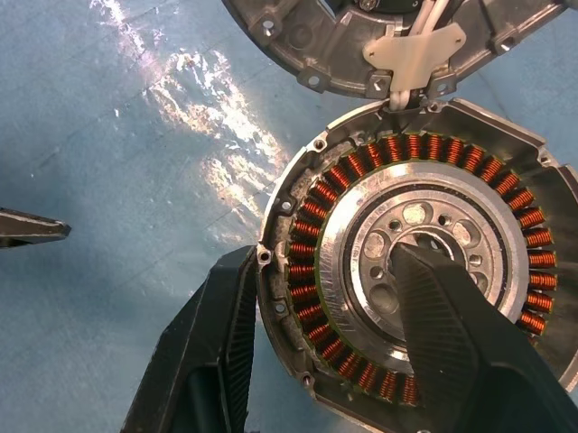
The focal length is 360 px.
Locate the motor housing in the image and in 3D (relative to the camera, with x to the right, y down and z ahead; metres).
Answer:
(383,299), at (0.030, 0.025, 0.106)

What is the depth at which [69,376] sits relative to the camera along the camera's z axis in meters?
0.126

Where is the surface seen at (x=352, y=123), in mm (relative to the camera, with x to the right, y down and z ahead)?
(20, -27, 104)

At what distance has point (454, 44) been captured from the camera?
90 millimetres

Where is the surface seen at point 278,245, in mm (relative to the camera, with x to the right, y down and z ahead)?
(-2, 9, 109)

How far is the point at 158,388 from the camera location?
0.192 ft

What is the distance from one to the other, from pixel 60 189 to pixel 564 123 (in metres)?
0.202

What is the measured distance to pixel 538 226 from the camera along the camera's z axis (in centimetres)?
10.4

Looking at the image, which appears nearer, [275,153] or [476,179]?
[476,179]

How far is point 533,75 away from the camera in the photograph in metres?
0.144

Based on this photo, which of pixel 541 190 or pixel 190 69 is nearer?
pixel 541 190

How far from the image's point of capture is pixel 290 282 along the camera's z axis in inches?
4.28

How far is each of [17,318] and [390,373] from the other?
13.2 cm

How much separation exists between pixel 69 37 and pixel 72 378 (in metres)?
0.144

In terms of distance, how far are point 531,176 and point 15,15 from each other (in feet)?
0.720

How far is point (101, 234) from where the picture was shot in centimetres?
13.6

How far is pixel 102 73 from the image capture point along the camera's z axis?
6.01 inches

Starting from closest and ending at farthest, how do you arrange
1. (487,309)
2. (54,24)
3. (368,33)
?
(487,309) → (368,33) → (54,24)
